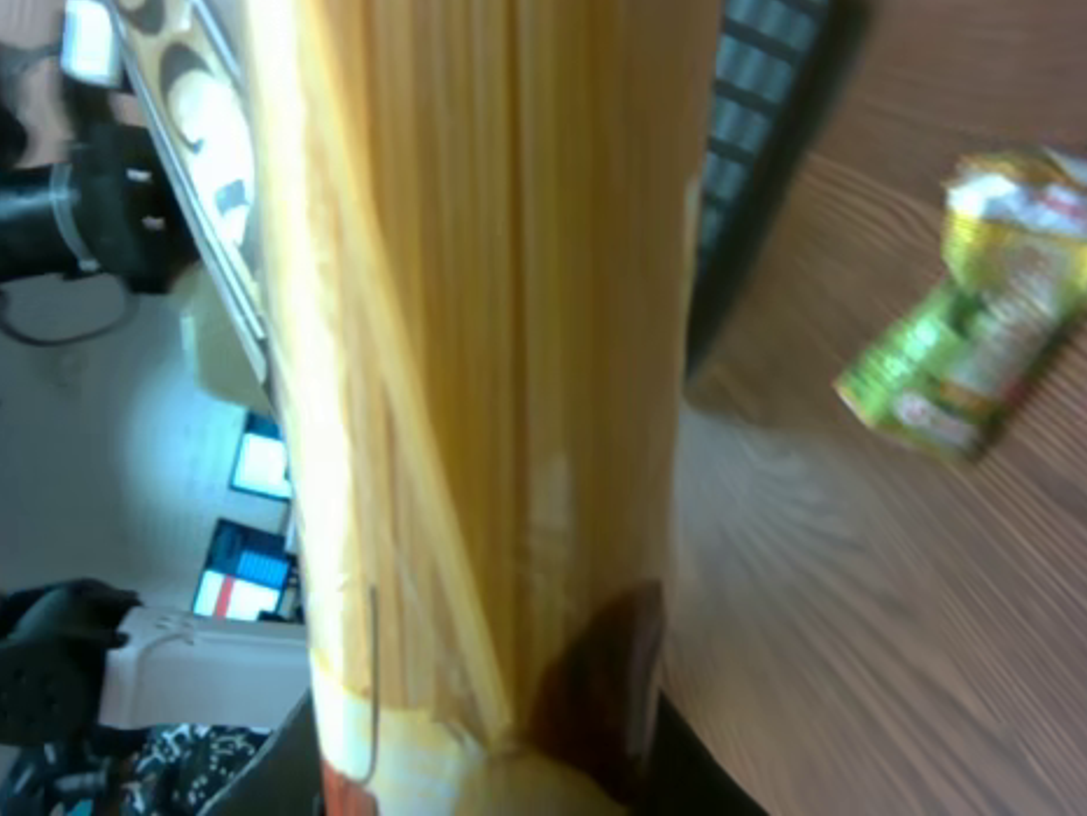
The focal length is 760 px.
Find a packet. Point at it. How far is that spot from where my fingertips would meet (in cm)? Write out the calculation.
Where the fingertips would meet: pixel (483, 671), depth ≈ 9.5 cm
Packet: pixel (1043, 217), depth ≈ 30.2 cm
Ahead = object depth - fingertip depth = 30.2 - 9.5 = 20.7 cm
Right of the fingertips ≈ 22.5 cm
Down from the fingertips ≈ -10.5 cm
Straight-line distance = √(ahead² + right² + down²) = √(20.7² + 22.5² + (-10.5)²) = 32.3 cm
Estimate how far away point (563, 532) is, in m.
0.061
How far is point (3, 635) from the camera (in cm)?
43.6
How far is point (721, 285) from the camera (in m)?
0.606
